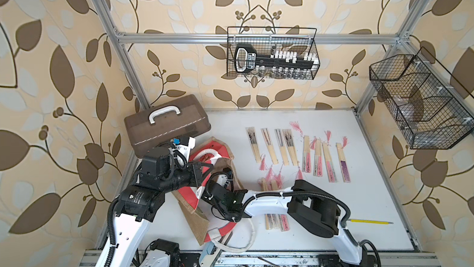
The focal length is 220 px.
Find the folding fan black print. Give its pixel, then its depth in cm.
(250, 131), 112.1 cm
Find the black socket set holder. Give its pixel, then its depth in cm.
(247, 59), 84.9 cm
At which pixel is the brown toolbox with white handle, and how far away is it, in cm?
(186, 118), 91.0 cm
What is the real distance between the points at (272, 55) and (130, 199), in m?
0.664
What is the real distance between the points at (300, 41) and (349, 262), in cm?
80.6
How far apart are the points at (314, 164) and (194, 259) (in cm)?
61.7
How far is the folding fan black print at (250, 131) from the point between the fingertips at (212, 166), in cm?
46.1
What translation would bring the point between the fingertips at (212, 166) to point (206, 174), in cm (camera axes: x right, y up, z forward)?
-1.5, -2.1, -3.1
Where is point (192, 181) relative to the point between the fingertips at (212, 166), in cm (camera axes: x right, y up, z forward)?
-4.5, -2.7, -9.0
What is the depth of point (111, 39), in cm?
91.9
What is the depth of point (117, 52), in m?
0.966
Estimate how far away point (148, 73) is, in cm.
108.7
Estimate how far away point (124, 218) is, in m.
0.458
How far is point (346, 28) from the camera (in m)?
0.908
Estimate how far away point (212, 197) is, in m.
0.670
